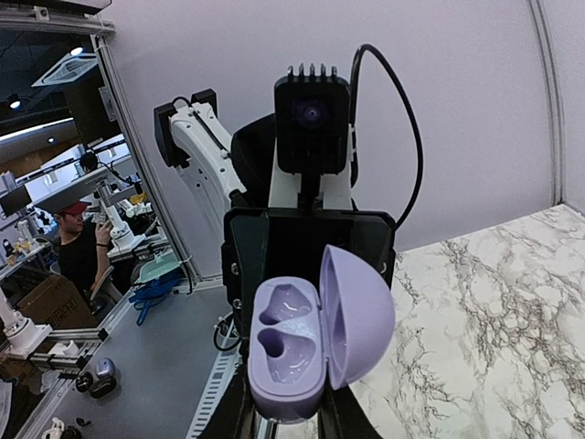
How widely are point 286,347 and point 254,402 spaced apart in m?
0.02

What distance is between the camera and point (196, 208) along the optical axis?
76.8 centimetres

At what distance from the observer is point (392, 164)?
2.196 feet

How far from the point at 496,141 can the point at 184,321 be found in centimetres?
85.1

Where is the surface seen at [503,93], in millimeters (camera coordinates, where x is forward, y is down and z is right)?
(569, -286, 505)

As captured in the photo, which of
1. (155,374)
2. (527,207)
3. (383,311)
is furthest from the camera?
(527,207)

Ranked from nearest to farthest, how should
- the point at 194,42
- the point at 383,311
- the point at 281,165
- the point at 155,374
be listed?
the point at 383,311 < the point at 281,165 < the point at 155,374 < the point at 194,42

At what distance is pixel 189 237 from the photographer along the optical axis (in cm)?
80.3

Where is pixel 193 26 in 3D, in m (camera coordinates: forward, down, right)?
(0.595, -0.427, -0.203)

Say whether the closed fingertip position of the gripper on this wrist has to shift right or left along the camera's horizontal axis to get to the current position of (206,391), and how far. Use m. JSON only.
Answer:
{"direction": "left", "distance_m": 0.133}

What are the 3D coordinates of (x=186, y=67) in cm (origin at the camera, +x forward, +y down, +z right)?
(63.5, -34.0, -22.1)

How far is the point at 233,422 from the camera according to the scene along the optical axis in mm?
63

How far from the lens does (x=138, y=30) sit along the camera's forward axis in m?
0.60

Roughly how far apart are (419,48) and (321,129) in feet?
1.94

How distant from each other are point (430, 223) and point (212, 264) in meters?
0.57

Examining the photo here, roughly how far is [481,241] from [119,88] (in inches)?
36.01

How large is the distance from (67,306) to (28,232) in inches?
34.47

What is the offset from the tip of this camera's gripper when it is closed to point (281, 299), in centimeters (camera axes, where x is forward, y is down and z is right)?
(0.2, -2.7, -0.2)

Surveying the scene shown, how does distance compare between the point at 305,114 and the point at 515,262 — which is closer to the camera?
the point at 305,114

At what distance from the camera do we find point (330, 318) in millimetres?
83

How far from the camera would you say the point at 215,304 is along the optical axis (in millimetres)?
719

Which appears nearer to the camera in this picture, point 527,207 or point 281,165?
point 281,165

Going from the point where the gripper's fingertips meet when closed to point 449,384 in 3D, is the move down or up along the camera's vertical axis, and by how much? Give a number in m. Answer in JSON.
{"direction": "down", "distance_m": 0.168}

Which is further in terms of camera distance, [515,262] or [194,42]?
[194,42]

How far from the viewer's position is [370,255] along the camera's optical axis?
141mm

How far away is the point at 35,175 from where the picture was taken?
3.01 metres

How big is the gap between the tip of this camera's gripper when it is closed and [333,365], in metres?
0.03
